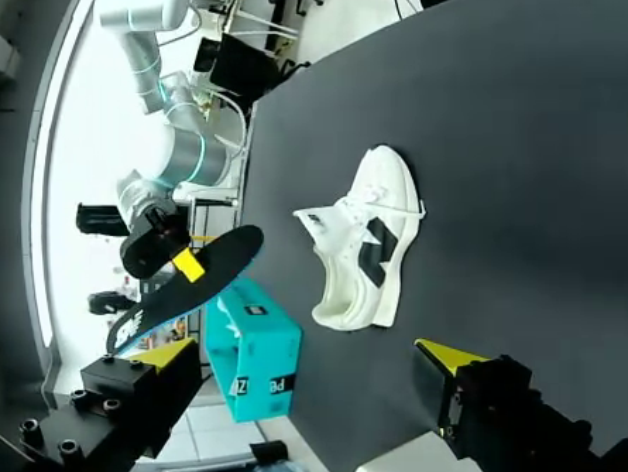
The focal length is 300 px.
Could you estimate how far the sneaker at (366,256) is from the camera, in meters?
0.41 meters
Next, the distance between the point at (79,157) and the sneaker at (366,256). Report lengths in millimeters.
3481 millimeters
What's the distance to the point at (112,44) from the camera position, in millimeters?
2313 millimeters
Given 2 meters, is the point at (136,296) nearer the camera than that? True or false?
false
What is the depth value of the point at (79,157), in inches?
97 inches
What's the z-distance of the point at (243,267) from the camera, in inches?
13 inches
